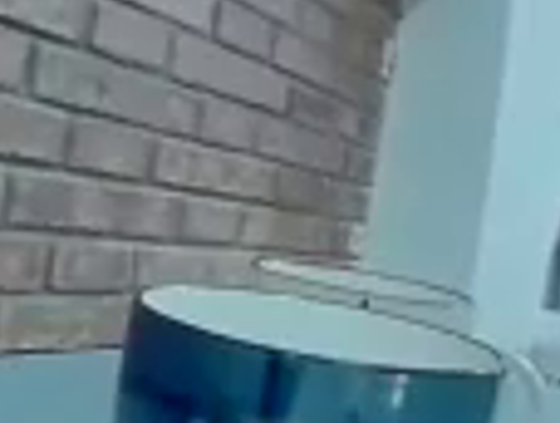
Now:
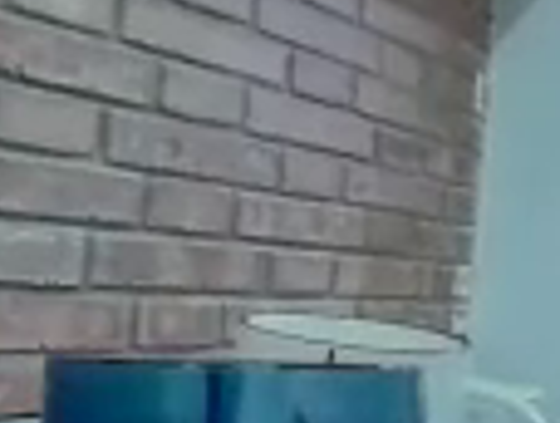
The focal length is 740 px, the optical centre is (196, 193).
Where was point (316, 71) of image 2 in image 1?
[240, 22]
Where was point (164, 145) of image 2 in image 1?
[90, 84]
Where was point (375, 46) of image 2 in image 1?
[296, 3]
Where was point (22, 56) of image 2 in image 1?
out of view
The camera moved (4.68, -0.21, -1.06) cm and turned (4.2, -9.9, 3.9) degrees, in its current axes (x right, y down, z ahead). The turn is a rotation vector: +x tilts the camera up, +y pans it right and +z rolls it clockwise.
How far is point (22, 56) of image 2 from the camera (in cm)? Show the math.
In image 1: out of view, so can't triangulate
Estimated depth ~ 61.8 cm
